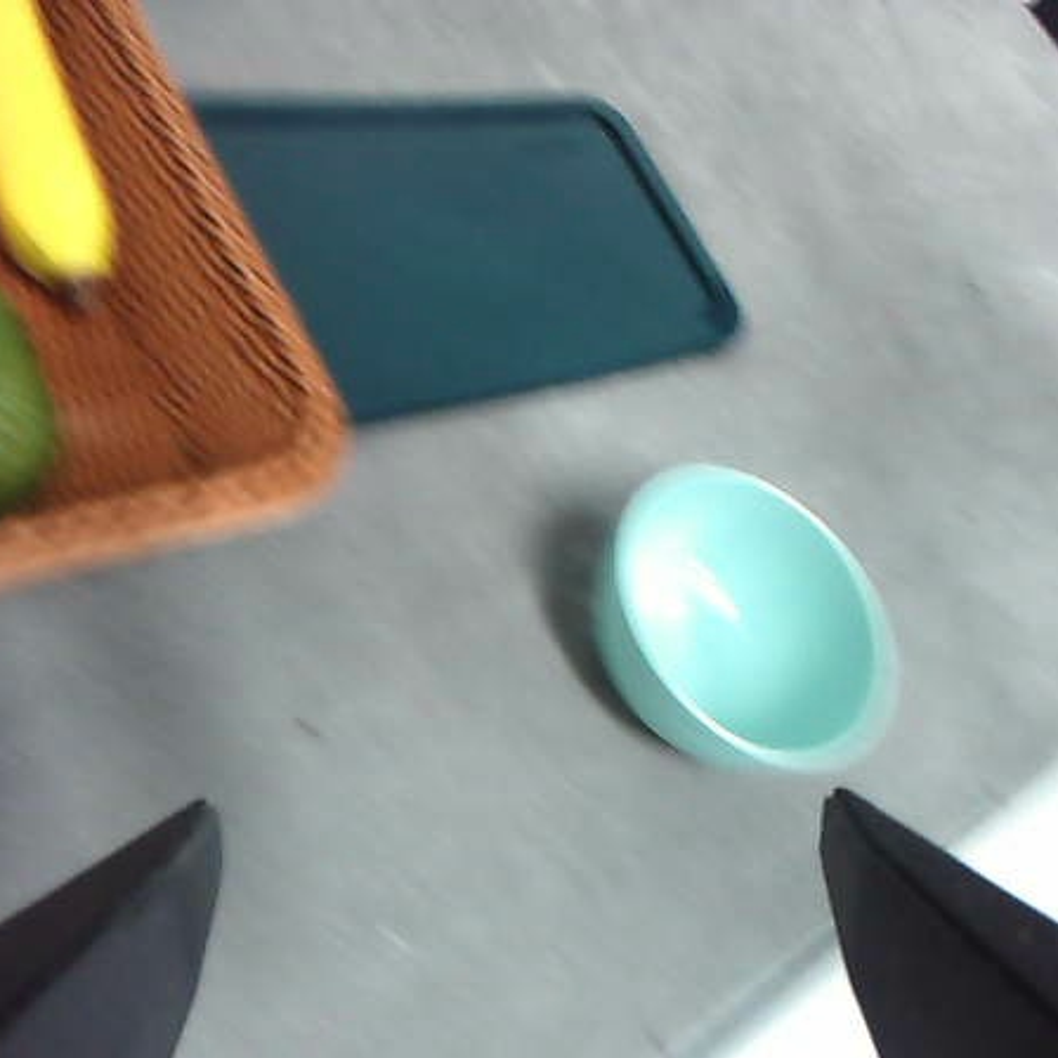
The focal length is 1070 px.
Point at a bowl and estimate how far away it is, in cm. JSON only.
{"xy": [747, 643], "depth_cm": 45.7}
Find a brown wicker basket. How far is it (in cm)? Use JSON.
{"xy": [201, 412], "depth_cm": 37.7}
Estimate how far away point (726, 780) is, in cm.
43.3
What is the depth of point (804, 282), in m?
0.614
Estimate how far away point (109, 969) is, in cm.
9.5
